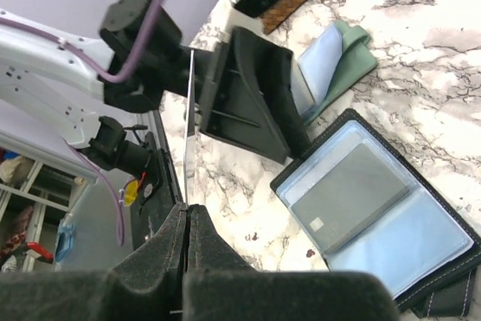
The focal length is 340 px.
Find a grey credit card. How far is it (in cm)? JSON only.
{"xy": [361, 189], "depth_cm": 27.9}
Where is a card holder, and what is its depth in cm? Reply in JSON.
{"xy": [462, 245], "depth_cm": 20.3}
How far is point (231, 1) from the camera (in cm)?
30.4
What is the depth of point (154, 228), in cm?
57.7
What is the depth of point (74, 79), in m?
0.404
